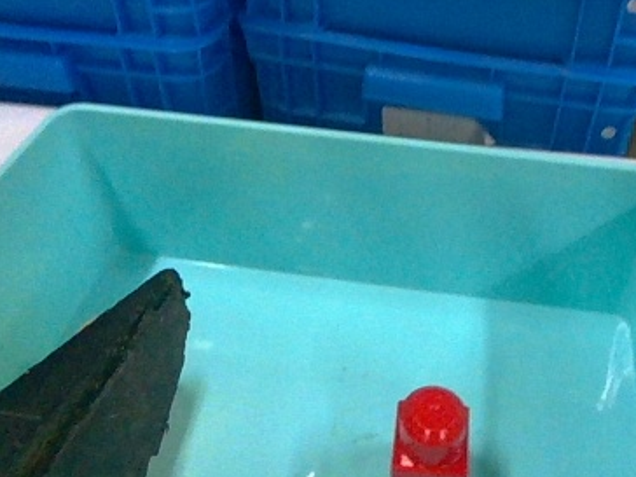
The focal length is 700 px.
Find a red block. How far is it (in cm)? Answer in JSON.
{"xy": [432, 453], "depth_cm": 27.2}
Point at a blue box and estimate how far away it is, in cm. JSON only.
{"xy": [350, 186], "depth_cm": 35.8}
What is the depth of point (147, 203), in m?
0.381
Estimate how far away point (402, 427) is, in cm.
27.6
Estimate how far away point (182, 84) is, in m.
0.525
